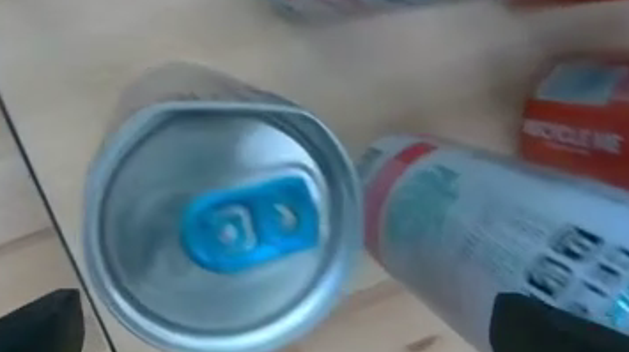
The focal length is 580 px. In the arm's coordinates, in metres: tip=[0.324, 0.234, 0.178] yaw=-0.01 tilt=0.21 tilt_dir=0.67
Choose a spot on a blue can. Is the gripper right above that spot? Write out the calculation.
Blue can: at (218, 229)
Where the gripper would land: (290, 317)
Offset right in the image ≈ -0.014 m
Offset up in the image ≈ 0.019 m
Image right, in the arm's axes = (cos(yaw), sin(yaw)) = (cos(-0.01), sin(-0.01)) = (1.000, -0.010)
Image up, in the arm's axes = (-sin(yaw), cos(yaw)) = (0.010, 1.000)
Move = offset right × image right + offset up × image up = -0.014 × (1.000, -0.010) + 0.019 × (0.010, 1.000) = (-0.014, 0.019) m
Goal = tip + move = (0.324, 0.234) + (-0.014, 0.019) = (0.310, 0.253) m
Length of the move = √((-0.014)² + 0.019²) = 0.024 m
Lined up (within 0.02 m)? 0.024 ≥ 0.02, so no
